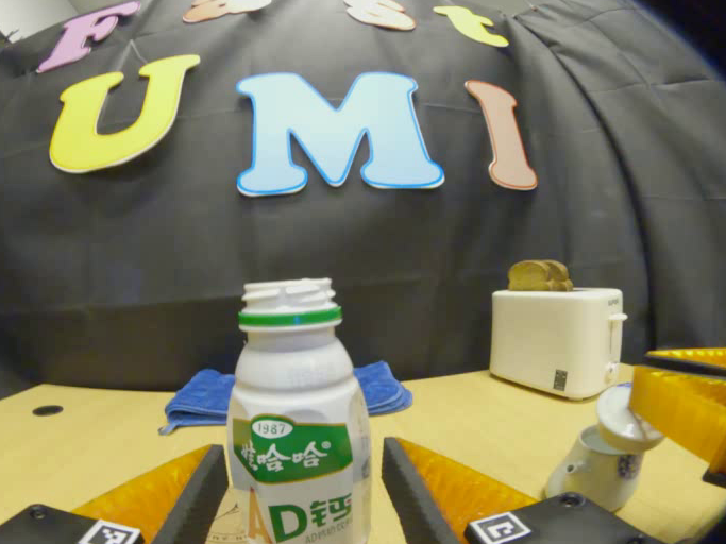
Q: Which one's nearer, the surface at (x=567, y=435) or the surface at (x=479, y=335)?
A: The surface at (x=567, y=435).
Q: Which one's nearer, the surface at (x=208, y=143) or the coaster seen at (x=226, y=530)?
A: The coaster seen at (x=226, y=530).
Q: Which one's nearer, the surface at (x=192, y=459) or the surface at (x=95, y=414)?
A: The surface at (x=192, y=459).
